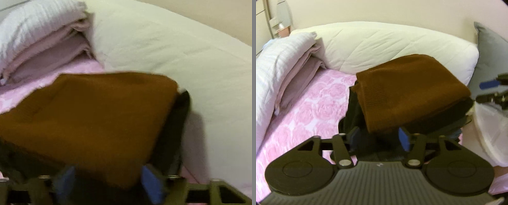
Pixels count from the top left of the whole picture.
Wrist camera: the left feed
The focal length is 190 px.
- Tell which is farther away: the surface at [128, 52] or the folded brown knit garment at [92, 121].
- The surface at [128, 52]
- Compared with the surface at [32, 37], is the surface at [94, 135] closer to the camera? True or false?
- True
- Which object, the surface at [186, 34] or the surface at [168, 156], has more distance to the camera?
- The surface at [186, 34]
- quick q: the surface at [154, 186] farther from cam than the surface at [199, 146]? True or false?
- False
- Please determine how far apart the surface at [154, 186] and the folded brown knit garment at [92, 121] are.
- 7.1 in
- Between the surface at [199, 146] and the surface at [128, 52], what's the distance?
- 13.7 in
